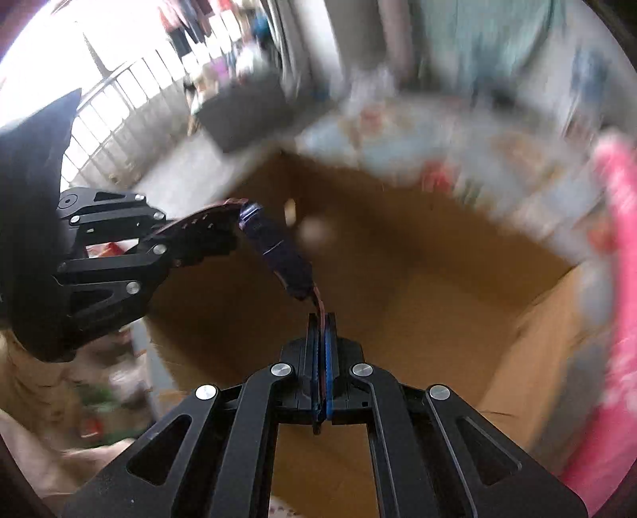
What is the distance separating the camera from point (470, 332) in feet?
0.570

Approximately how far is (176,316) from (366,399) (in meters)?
0.188

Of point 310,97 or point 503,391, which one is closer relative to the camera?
point 503,391

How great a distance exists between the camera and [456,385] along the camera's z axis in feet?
0.514

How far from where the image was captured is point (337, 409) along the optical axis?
0.206 feet

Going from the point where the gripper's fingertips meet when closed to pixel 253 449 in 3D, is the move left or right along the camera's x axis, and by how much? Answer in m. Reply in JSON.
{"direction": "left", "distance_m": 0.018}

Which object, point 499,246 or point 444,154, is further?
point 444,154

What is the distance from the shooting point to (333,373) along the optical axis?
0.075m

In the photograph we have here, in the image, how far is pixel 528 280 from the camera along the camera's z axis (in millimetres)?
159

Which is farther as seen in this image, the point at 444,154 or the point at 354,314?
the point at 444,154

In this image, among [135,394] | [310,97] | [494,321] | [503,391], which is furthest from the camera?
[310,97]

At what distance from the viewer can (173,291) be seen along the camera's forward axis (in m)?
0.177

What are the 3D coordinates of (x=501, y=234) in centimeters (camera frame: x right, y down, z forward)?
(13.8, -2.2, 15.7)

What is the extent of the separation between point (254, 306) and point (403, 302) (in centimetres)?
14.0

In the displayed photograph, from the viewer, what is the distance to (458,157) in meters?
0.279

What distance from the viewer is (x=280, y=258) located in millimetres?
106

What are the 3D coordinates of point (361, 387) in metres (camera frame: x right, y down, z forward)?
(0.011, 0.040, 0.070)

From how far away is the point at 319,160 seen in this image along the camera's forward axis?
213 mm

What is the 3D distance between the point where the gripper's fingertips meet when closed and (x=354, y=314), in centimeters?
8.3

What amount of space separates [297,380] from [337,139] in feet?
1.178

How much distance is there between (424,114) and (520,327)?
14.46 inches

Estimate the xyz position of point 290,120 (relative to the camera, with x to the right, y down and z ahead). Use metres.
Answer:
(-0.228, -0.909, 1.374)

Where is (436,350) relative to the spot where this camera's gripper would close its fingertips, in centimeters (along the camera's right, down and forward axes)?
(8.8, 3.5, 4.6)

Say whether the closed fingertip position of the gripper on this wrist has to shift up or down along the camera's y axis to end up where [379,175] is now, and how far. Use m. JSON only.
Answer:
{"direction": "up", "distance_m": 0.108}

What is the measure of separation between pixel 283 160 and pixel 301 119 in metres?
1.363

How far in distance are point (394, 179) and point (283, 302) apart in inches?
5.87

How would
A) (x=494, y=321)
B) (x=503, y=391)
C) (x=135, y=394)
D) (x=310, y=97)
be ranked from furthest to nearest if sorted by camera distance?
1. (x=310, y=97)
2. (x=135, y=394)
3. (x=494, y=321)
4. (x=503, y=391)
